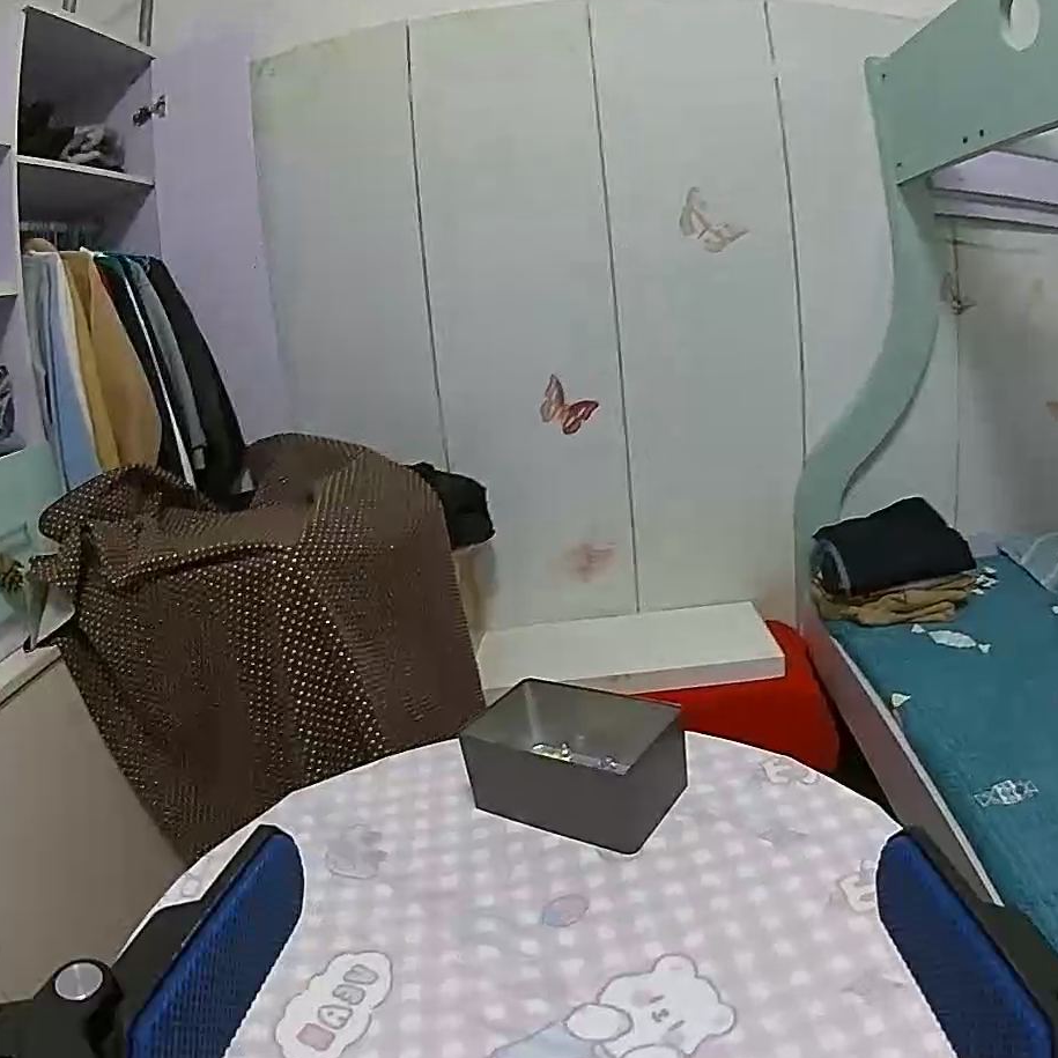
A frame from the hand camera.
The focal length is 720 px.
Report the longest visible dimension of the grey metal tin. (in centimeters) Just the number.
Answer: 17.0
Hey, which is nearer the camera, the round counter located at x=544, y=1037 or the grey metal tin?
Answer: round counter
